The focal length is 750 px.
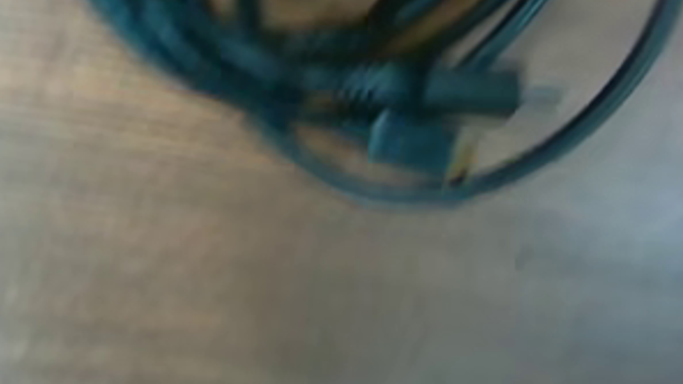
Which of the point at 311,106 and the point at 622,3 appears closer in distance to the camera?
the point at 311,106

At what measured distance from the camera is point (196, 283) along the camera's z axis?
20.6 centimetres

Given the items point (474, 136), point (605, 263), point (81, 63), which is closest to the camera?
point (81, 63)

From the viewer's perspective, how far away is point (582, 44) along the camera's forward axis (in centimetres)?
21.4

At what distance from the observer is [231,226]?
0.204m

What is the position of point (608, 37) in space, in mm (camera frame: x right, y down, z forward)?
(70, -41, 215)

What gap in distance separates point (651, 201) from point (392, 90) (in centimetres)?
9.1

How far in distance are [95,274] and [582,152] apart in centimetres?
14.0

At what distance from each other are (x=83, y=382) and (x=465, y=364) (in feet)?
0.373

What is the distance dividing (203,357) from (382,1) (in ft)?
0.361

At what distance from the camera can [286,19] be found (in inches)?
7.61

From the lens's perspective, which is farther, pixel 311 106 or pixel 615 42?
pixel 615 42

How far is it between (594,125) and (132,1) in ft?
0.428

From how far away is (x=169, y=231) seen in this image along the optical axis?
0.200 meters

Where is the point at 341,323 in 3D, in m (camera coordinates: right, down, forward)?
(-0.001, 0.038, 0.219)

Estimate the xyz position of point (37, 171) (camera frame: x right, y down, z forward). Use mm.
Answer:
(-80, -6, 188)

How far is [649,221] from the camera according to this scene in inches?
9.17

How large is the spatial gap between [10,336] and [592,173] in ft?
0.560

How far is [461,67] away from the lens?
20.2 centimetres

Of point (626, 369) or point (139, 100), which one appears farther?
point (626, 369)

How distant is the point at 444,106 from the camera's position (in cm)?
19.6

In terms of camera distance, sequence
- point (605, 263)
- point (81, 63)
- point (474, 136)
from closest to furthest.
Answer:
point (81, 63) → point (474, 136) → point (605, 263)

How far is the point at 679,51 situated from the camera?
8.71 inches
